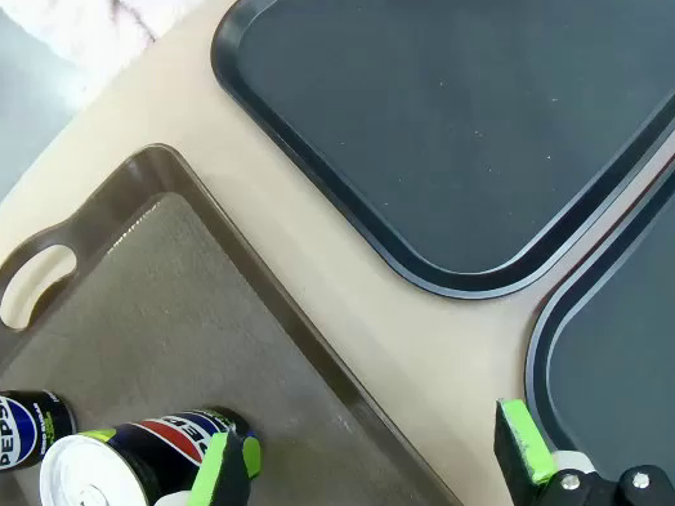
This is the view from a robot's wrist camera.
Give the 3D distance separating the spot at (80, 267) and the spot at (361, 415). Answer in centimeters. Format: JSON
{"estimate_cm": 20.6}
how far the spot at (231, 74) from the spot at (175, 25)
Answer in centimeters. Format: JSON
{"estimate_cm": 8.2}
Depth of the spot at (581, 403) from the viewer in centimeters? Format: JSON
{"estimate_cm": 21.4}
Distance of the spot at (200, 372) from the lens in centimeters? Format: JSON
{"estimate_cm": 25.3}
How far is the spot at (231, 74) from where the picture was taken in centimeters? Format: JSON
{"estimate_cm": 28.3}
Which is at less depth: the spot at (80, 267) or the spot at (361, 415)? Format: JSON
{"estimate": "spot at (361, 415)"}
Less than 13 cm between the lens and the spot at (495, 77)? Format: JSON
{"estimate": false}
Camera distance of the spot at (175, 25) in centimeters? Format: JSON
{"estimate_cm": 31.1}
